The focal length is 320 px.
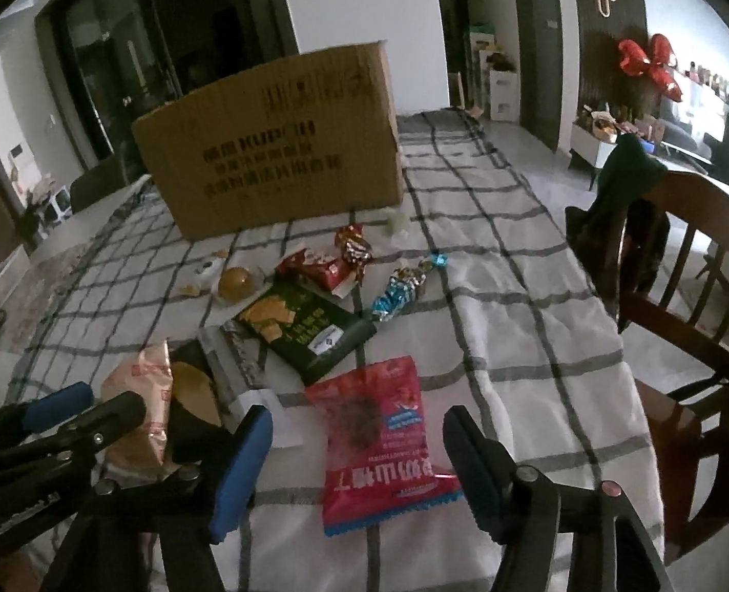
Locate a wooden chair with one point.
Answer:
[681,289]

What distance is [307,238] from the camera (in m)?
0.27

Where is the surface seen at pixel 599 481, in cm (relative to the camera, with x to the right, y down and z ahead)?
(11.5, 8.5, 10.1)

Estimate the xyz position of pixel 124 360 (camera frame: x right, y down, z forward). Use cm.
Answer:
(-20.1, 4.9, 20.4)

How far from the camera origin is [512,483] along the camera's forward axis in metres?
0.06

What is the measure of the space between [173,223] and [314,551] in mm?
413

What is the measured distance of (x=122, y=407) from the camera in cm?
11.2

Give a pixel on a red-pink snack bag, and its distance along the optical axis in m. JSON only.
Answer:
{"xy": [379, 443], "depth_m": 0.116}

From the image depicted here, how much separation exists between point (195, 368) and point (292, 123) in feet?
0.65

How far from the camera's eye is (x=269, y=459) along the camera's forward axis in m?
0.14

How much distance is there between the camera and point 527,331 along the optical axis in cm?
16.9

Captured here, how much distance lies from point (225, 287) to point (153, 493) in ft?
0.62

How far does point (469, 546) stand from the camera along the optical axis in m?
0.10

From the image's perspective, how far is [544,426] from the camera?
12.9 centimetres

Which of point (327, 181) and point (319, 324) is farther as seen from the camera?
point (327, 181)

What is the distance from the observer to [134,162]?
1.50 m

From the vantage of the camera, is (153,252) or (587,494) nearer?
(587,494)

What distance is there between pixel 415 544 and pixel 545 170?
2.48m

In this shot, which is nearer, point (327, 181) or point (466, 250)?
point (466, 250)
